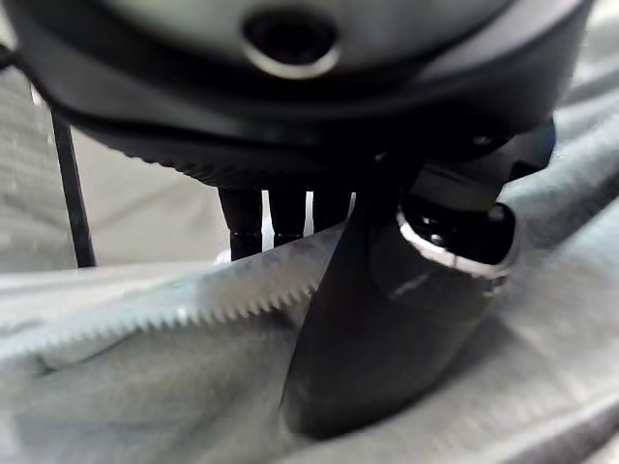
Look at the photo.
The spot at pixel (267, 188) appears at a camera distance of 8.8 centimeters.
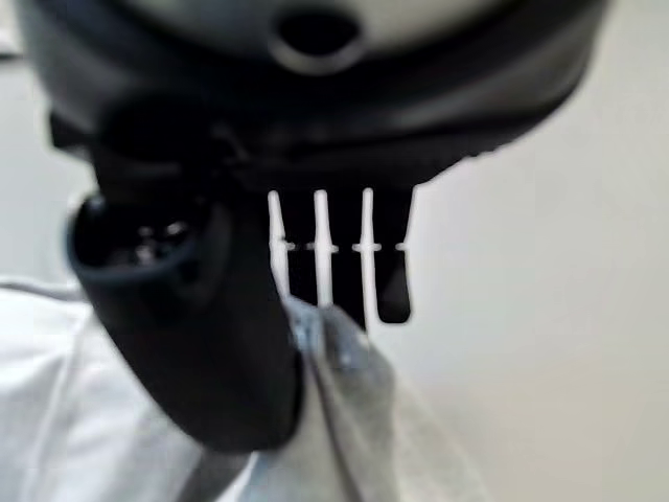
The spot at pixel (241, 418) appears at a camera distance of 8.0 centimeters.
